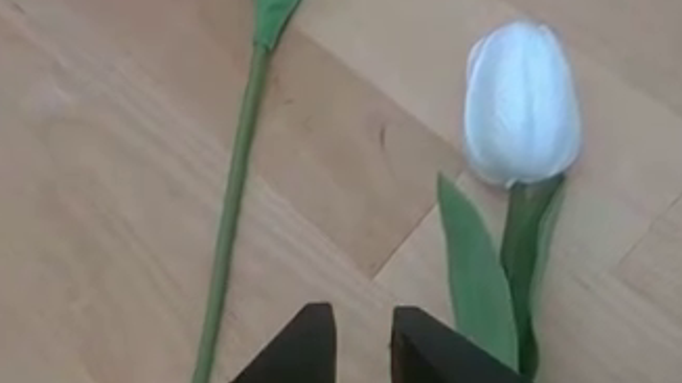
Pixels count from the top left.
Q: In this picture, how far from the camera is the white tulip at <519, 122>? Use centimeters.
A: 17.9 centimeters.
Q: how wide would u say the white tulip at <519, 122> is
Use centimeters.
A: 3.0 centimeters.
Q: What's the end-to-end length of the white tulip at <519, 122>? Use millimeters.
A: 44 millimeters.
